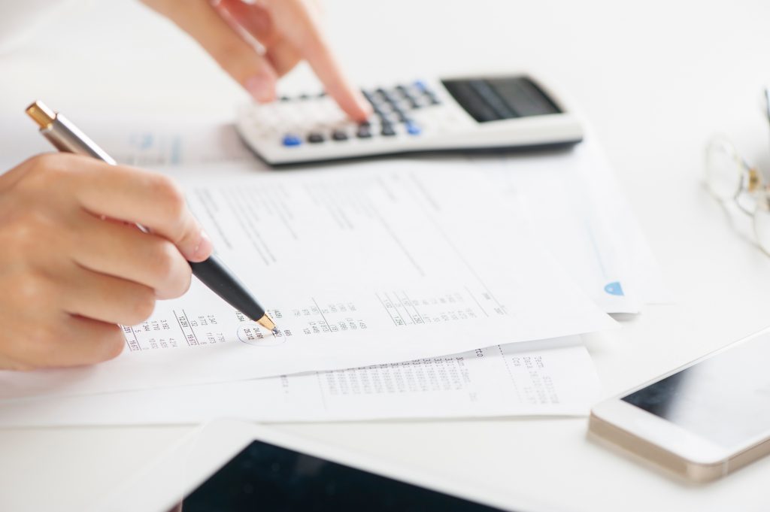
Guess how far the calculator at (x=412, y=121) is from the lens.
Answer:
64.9 cm, roughly.
Pixel (x=267, y=89) or the pen at (x=202, y=268), which one's closer?
Answer:
The pen at (x=202, y=268) is closest.
what depth is pixel (x=263, y=287) at
Answer:
I'd estimate 49.3 cm.
In this picture, how far from the camera is pixel (x=396, y=404)?
Answer:
Around 43.4 cm.
How far is the pen at (x=202, y=268) to pixel (x=342, y=6)?
Answer:
Around 45.4 cm.
Report the depth value at pixel (x=342, y=6).
Answer:
Roughly 87.4 cm.
